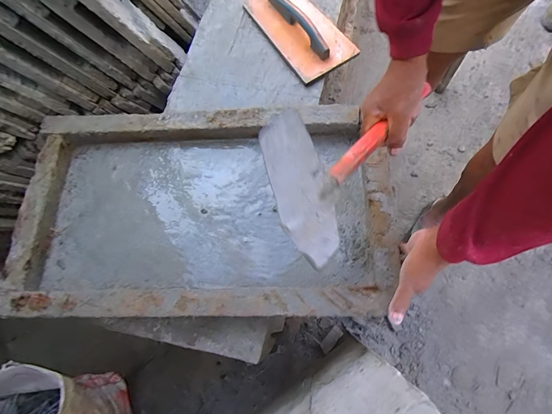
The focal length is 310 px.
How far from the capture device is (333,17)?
78.8cm

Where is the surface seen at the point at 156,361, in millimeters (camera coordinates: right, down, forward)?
(-354, 465, 981)

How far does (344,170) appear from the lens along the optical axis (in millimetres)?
412

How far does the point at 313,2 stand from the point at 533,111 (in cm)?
60.7

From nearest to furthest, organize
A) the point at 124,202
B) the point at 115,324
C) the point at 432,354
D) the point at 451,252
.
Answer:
the point at 451,252 → the point at 115,324 → the point at 124,202 → the point at 432,354

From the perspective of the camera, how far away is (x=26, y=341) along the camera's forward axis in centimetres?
111.7

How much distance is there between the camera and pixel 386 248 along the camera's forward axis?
528 mm

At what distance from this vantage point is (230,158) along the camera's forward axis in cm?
67.1

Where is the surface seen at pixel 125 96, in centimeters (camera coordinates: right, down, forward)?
(-40.9, -30.7, 90.6)

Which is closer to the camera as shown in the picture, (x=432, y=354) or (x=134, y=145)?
(x=134, y=145)

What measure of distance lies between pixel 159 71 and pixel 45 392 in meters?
0.865

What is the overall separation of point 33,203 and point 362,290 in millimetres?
636

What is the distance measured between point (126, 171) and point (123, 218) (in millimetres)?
102

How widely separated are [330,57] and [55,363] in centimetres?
108.2

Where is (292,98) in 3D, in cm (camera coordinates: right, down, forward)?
(4.0, -25.1, 71.7)

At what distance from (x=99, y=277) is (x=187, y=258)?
6.62 inches

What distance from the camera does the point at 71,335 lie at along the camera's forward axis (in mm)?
938

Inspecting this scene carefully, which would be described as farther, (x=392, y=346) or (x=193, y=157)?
(x=392, y=346)

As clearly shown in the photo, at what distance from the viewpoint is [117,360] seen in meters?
1.020

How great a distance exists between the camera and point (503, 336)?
87.3 centimetres

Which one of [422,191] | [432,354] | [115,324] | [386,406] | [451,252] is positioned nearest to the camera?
[386,406]

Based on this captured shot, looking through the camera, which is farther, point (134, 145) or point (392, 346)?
point (392, 346)

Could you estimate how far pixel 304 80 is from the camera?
0.713 m
